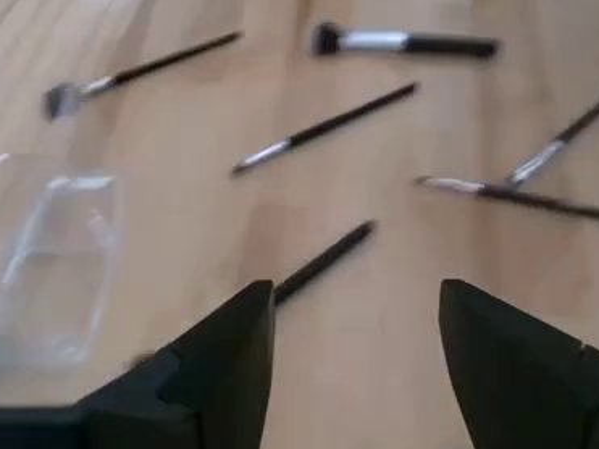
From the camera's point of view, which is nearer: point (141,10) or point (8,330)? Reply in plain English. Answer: Point (8,330) is nearer.
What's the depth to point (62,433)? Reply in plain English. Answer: Maybe 3.5 cm.
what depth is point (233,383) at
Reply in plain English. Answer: The depth is 7.2 cm.
